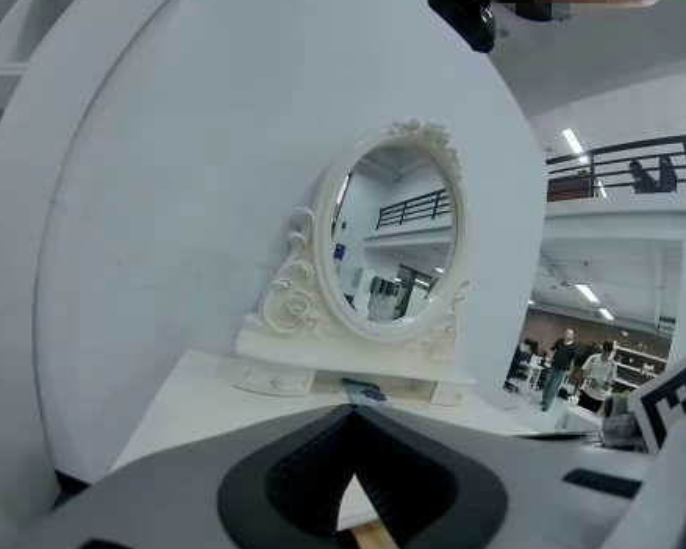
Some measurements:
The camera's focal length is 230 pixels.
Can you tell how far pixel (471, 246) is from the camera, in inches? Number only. 30.3
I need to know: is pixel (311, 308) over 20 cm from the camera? Yes.
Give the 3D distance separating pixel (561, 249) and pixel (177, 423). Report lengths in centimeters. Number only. 448.5
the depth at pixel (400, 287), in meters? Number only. 0.738
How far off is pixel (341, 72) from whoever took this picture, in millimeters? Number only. 616
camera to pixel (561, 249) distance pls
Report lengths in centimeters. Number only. 284.2
